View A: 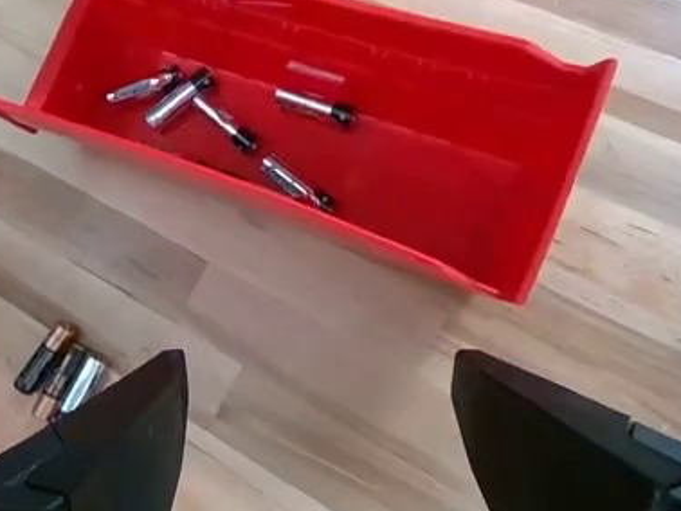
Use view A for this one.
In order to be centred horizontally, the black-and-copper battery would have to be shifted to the right.
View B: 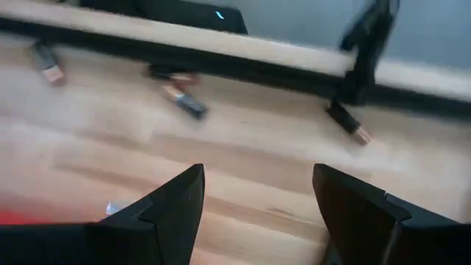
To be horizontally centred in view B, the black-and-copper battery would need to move right.
